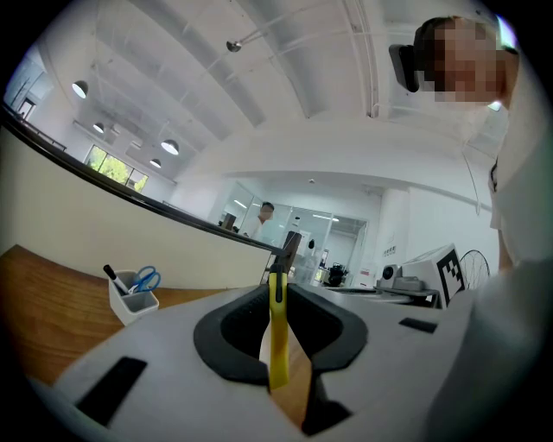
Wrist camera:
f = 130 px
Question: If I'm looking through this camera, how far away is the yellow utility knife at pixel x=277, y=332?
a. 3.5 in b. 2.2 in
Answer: a

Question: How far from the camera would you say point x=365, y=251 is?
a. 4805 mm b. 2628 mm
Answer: b

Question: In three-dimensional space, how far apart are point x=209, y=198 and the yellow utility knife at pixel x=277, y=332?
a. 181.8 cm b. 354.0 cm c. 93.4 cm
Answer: b

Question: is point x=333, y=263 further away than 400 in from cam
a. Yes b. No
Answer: b

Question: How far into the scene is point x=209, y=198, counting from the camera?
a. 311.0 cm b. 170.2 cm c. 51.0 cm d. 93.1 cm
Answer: a

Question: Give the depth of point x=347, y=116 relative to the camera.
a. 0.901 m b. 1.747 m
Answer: b

